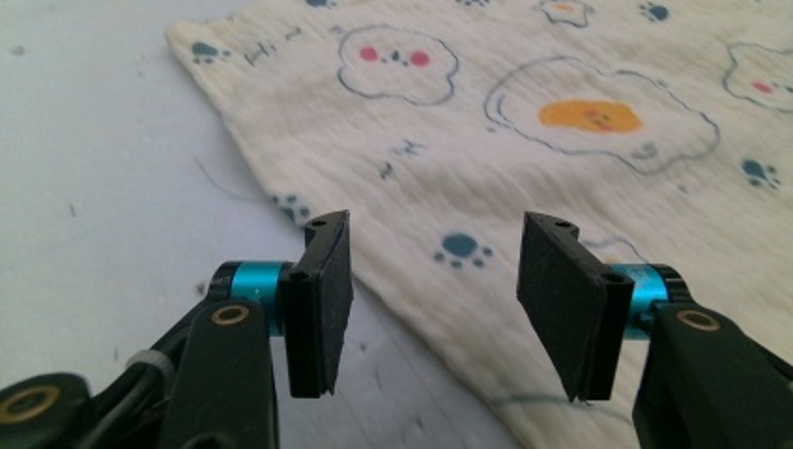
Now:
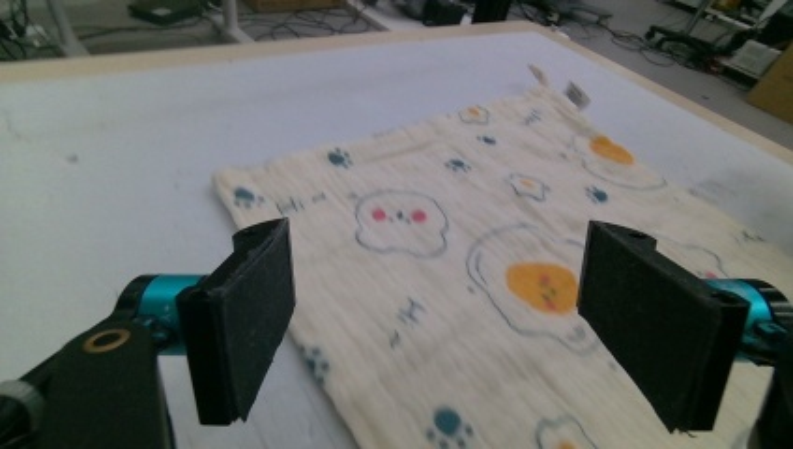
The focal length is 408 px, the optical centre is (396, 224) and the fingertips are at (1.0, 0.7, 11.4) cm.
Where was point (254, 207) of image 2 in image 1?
[217, 61]
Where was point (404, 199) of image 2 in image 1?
[402, 37]
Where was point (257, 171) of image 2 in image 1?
[218, 22]
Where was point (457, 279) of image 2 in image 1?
[471, 123]
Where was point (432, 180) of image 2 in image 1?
[439, 19]
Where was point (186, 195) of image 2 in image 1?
[140, 63]
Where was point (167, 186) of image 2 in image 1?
[119, 55]
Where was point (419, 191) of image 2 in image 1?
[422, 31]
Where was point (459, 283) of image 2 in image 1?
[474, 126]
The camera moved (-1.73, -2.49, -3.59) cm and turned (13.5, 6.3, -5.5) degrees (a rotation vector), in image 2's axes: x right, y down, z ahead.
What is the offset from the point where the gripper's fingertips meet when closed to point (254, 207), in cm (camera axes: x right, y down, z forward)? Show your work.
Match in image 1: (217, 61)
Lens distortion: small
With the camera's turn undone = (217, 61) rotated by (-13.5, -6.3, 5.5) degrees = (187, 141)
Parallax in x = 187 - 254 = -67 px
Pixels from centre = 187 - 396 = -209 px
Depth = (focal length * move right - pixels from centre * move ahead) / parallax = (408 * (-1.73) - (-209) * (-3.59)) / (-67) = (-705.84 - 750.31) / (-67) = -1456.15 / (-67) = 21.7 cm
Right of the camera = (x - centre x) * depth / focal length = (254 - 396) * 21.7 / 408 = -7.6 cm
Down from the camera = (y - centre y) * depth / focal length = (207 - 224) * 21.7 / 408 = -0.9 cm
Offset = (right, down, depth) - fingertips = (-7.6, -0.9, 21.7) - (1.0, 0.7, 11.4) = (-8.6, -1.6, 10.3) cm
Is that point where the fingertips would close? no
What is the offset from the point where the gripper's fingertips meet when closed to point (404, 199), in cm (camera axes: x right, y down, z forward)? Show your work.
Match in image 1: (402, 37)
Lens distortion: small
With the camera's turn undone = (402, 37) rotated by (-13.5, -6.3, 5.5) degrees = (370, 143)
Parallax in y = 143 - 199 = -56 px
Pixels from centre = 143 - 224 = -81 px
Depth = (focal length * move down - pixels from centre * move ahead) / parallax = (408 * (-2.49) - (-81) * (-3.59)) / (-56) = (-1015.92 - 290.79) / (-56) = -1306.71 / (-56) = 23.3 cm
Right of the camera = (x - centre x) * depth / focal length = (404 - 396) * 23.3 / 408 = 0.5 cm
Down from the camera = (y - centre y) * depth / focal length = (199 - 224) * 23.3 / 408 = -1.4 cm
Offset = (right, down, depth) - fingertips = (0.5, -1.4, 23.3) - (1.0, 0.7, 11.4) = (-0.5, -2.1, 11.9) cm
Is that point where the fingertips would close? no
